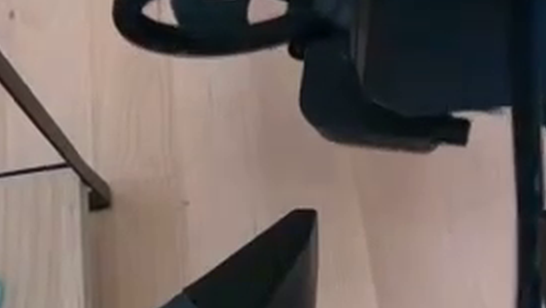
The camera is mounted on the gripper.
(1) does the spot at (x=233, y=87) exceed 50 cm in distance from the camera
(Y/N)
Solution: N
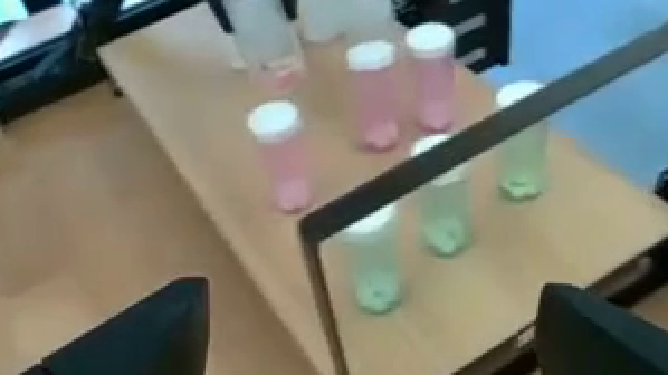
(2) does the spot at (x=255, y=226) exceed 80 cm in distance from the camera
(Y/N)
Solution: N
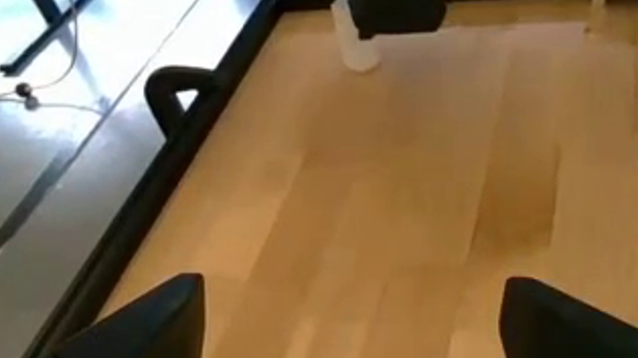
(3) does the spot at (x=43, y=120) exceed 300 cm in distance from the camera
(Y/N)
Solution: N
